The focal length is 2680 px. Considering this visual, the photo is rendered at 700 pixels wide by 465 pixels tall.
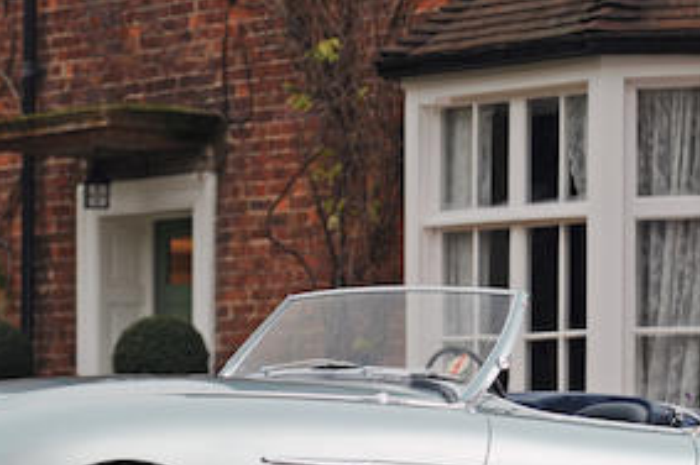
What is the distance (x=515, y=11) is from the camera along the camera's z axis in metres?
12.6

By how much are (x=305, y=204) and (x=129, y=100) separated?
1663mm

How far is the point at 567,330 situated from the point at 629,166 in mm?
829

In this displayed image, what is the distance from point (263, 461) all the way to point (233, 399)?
21cm

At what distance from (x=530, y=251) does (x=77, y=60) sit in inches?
153

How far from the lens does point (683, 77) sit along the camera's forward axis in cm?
1202

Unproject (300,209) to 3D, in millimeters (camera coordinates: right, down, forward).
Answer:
(-256, -122, 13877)

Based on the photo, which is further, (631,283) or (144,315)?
(144,315)

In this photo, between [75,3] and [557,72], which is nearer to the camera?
[557,72]

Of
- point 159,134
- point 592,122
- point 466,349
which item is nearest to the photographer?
point 466,349

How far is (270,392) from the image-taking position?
7541mm

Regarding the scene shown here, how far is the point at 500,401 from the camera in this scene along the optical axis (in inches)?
312

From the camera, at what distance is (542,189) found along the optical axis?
12.5 meters

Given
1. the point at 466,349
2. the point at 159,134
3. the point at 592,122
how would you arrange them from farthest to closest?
1. the point at 159,134
2. the point at 592,122
3. the point at 466,349

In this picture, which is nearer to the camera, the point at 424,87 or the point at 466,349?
the point at 466,349

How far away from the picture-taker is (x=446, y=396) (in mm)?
7894

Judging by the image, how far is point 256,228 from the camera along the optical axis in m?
14.1

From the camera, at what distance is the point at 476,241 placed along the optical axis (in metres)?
12.7

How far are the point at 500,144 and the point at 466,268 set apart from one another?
24.9 inches

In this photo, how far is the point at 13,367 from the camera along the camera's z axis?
1491 centimetres

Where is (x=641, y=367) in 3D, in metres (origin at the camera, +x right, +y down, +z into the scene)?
(1.32, 0.61, 12.14)

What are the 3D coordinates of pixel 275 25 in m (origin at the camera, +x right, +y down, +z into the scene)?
(-0.39, -1.09, 14.17)

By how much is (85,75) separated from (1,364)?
1.74 m
